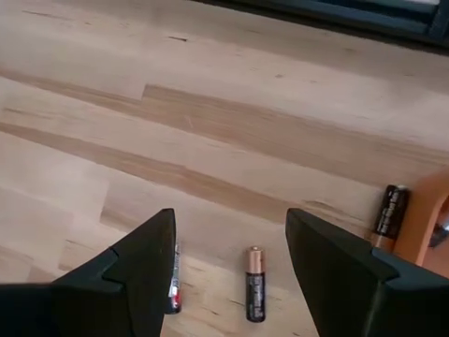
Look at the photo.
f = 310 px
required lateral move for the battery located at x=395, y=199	Right
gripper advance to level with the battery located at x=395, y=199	3.2 inches
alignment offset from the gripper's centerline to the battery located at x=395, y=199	4.4 inches right and 1.3 inches down
